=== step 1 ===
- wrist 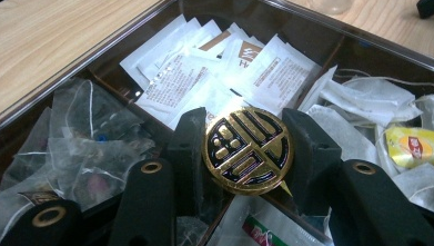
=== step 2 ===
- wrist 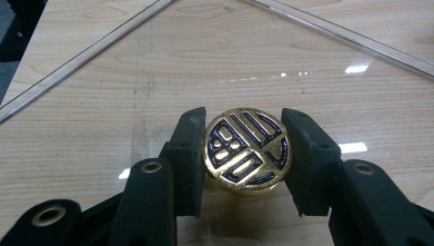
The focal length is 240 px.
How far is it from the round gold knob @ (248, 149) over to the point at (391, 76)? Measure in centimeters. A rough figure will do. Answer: 13 cm
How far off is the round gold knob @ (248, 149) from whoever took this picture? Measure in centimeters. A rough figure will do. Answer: 7 cm
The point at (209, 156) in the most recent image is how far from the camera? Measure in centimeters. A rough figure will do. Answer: 7 cm
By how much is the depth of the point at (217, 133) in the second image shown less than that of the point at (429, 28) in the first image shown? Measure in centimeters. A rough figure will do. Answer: 16 cm
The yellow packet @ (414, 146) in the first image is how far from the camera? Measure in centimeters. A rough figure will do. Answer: 13 cm
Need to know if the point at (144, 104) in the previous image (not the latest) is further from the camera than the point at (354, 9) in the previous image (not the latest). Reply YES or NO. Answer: NO
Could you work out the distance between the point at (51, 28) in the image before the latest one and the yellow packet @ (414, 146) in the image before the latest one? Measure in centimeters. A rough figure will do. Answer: 35 cm
